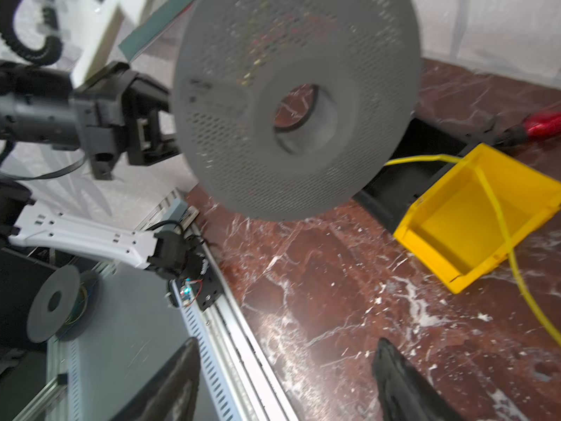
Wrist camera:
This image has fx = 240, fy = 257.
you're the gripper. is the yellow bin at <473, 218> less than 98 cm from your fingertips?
yes
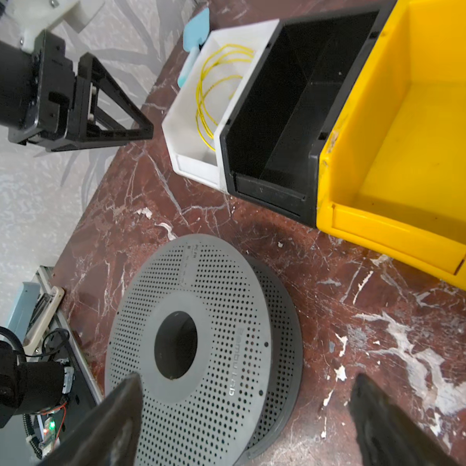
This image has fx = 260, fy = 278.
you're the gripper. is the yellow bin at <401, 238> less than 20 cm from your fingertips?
yes
